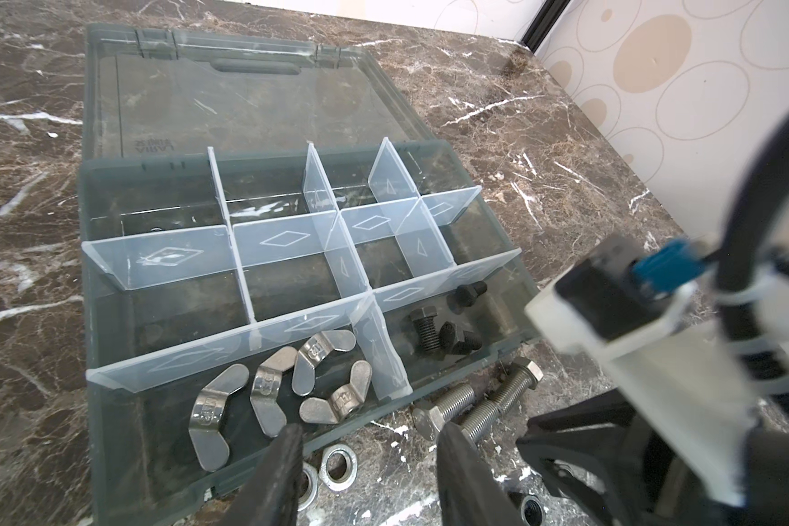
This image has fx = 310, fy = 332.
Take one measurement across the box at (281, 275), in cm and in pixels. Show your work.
Real span ~ 30.4 cm
Edge pixels: (83, 284), (524, 265)
Apparent span = sqrt((524 - 83)**2 + (284 - 265)**2) = 441 px
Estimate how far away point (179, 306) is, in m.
0.214
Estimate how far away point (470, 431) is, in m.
0.217
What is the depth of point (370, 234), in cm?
27.3
